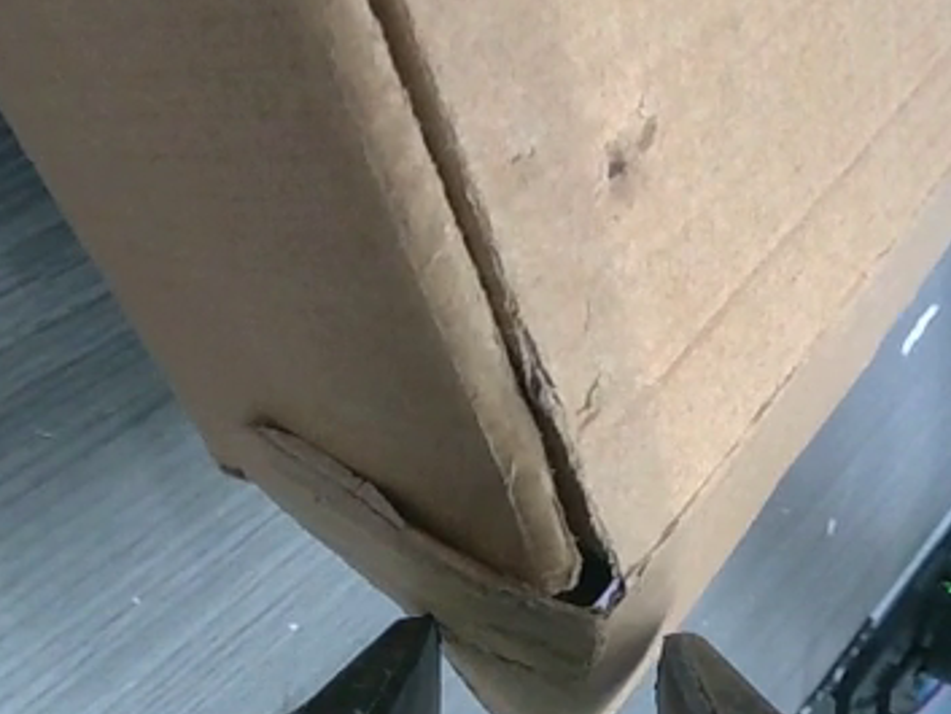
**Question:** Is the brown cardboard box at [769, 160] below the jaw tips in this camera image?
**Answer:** no

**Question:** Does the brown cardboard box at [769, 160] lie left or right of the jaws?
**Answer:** right

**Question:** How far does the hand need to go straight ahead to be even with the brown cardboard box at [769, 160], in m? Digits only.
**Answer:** 0.031

